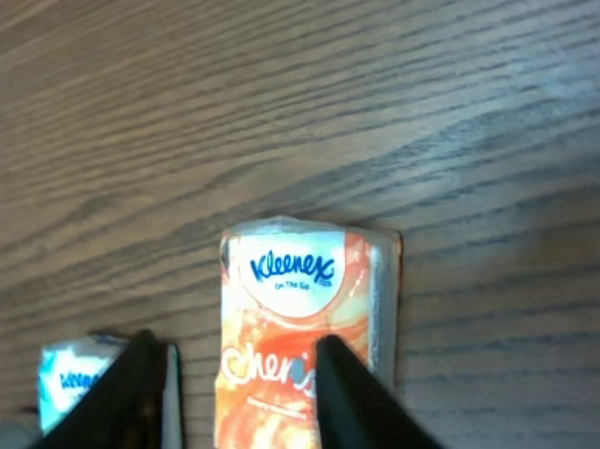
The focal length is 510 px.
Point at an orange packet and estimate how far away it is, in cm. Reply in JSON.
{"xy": [310, 271], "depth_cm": 13.6}
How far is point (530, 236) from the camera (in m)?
0.144
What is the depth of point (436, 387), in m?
0.156
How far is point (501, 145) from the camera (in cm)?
14.7
